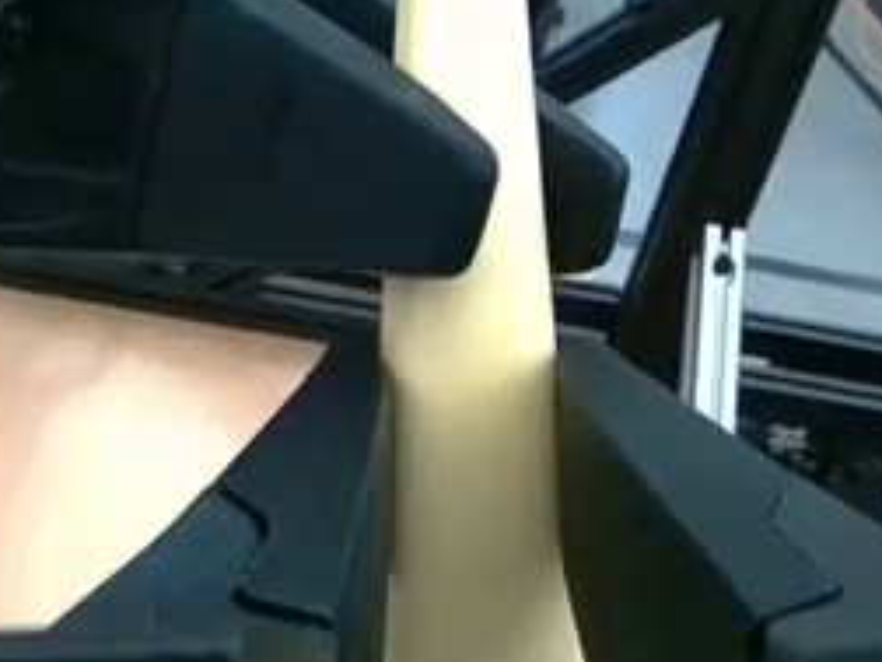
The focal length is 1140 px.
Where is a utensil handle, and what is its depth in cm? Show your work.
Location: (484, 653)
Endpoints: (383, 335), (554, 337)
Apparent size = √((554 − 383)² + (337 − 335)²) = 171 px
Actual size ≈ 1.5 cm
Depth = focal length × actual size ÷ apparent size = 1140 × 1.5 ÷ 171 = 10.0 cm
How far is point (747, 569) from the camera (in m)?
0.064
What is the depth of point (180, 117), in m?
0.116
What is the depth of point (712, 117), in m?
0.514
